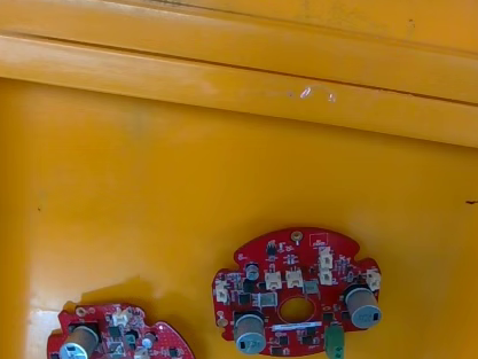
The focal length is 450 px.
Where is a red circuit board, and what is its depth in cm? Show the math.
Position in the image: (284, 266)
Opposite edges: (212, 291), (378, 291)
Size in pixels = 378 - 212 = 166 px
Real size: about 9.2 cm
Distance = focal length * real size / size in pixels = 450 * 9.2 / 166 = 24.9 cm
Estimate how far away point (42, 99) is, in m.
0.22
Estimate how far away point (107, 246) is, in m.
0.25
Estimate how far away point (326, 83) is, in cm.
15.9
